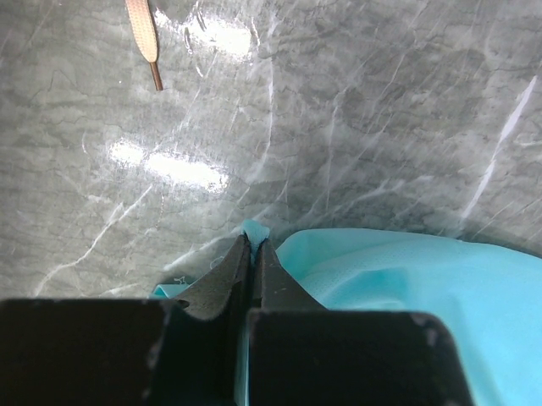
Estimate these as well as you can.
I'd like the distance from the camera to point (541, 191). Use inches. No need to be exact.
7 inches.

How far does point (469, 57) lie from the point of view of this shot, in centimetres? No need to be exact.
16 centimetres.

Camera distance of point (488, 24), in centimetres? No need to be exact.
15 centimetres.

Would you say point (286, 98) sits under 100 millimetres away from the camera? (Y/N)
N.

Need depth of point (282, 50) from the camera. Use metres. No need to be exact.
0.16 metres.

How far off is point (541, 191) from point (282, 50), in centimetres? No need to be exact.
16 centimetres.

